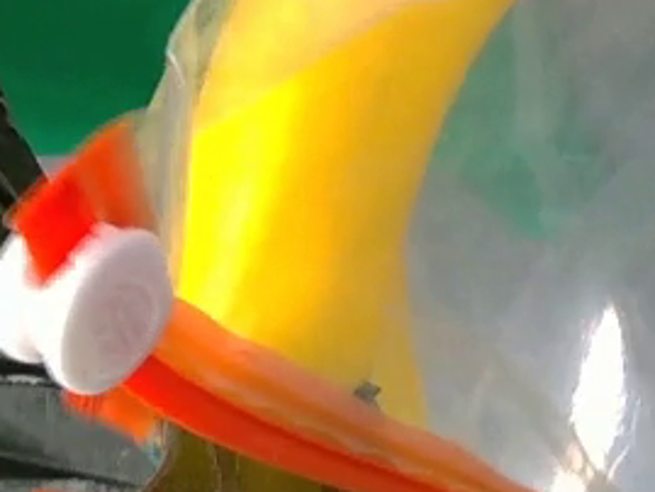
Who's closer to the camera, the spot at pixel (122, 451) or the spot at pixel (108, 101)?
The spot at pixel (122, 451).
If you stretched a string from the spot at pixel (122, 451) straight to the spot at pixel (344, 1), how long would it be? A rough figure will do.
Approx. 4 inches.
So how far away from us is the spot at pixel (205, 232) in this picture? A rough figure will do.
Approx. 5 inches.
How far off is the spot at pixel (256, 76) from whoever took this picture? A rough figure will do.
Approx. 5 inches.
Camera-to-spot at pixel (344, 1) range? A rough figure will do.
Approx. 5 inches.
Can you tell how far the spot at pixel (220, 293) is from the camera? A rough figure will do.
Approx. 5 inches.
